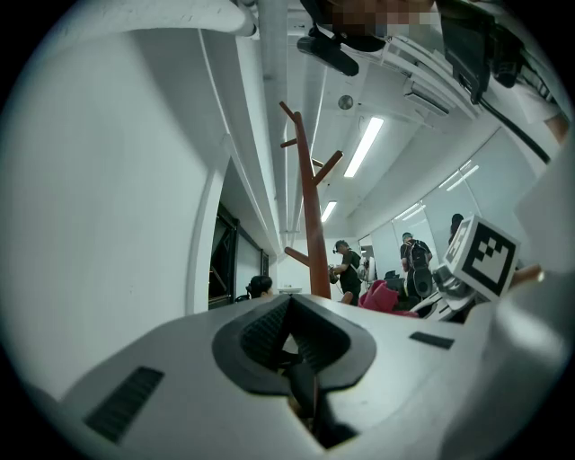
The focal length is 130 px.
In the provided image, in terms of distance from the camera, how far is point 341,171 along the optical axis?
262.4 centimetres

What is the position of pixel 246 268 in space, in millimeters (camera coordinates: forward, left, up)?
(1931, 609, -588)

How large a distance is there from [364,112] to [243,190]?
2058mm

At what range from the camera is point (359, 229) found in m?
4.386

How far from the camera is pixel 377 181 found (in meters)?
2.984

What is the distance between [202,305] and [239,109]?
0.979 metres

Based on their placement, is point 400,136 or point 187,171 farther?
point 400,136

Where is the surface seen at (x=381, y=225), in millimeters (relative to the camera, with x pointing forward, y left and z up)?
(3395, -2661, 82)

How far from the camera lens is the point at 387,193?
288.1 centimetres

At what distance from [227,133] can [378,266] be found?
15.204 feet

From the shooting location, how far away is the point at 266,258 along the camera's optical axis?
3.299 meters

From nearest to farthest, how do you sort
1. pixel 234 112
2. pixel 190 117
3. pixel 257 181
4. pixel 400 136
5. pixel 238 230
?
pixel 190 117, pixel 234 112, pixel 257 181, pixel 238 230, pixel 400 136

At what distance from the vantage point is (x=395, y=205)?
2743mm

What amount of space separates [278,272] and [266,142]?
3279mm

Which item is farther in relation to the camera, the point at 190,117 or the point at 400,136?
the point at 400,136

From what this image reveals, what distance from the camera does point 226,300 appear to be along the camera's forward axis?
3.790 feet

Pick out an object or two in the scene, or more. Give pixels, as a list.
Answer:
- cloth (382, 294)

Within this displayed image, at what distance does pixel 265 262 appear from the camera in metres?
3.171
